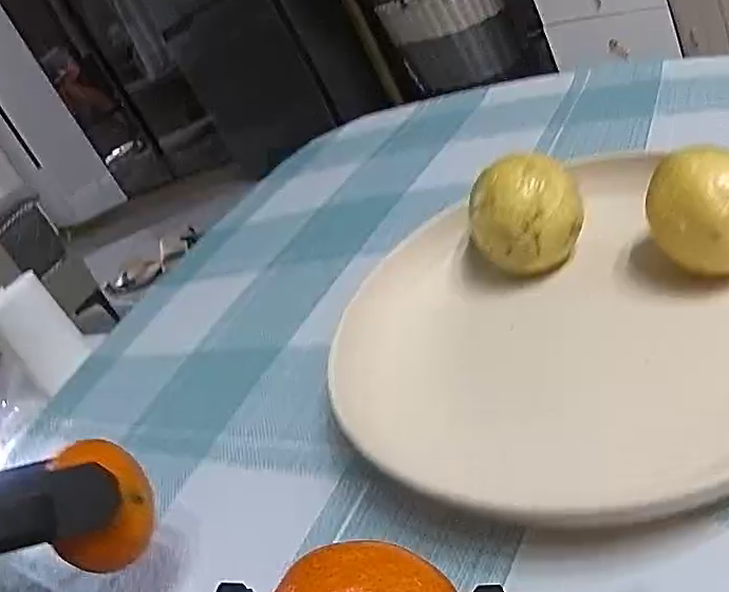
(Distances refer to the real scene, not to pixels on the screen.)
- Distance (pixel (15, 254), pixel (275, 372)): 1553 millimetres.
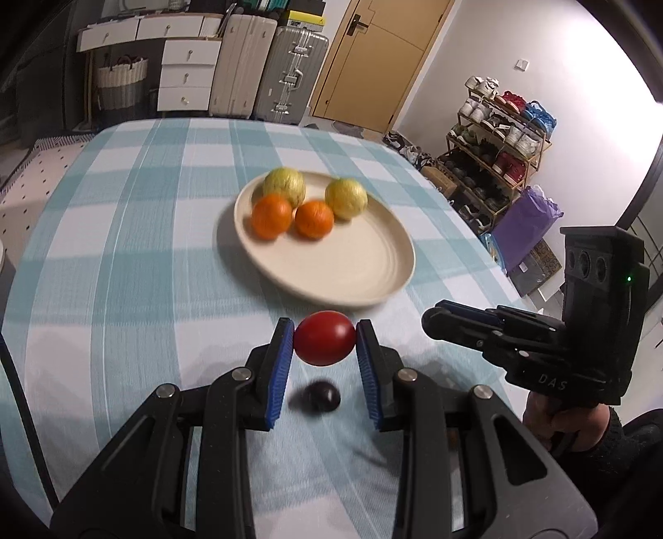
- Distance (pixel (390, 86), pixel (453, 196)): 1407 millimetres.
